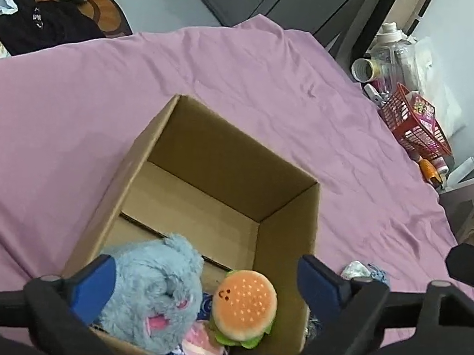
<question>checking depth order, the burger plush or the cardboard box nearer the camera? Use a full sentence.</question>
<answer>Of the burger plush and the cardboard box, the one in front from the camera's view is the burger plush.</answer>
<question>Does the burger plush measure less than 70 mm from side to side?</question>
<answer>Yep</answer>
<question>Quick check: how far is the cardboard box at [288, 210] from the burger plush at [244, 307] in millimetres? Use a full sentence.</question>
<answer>Taking depth into account, the cardboard box and the burger plush are 117 mm apart.</answer>
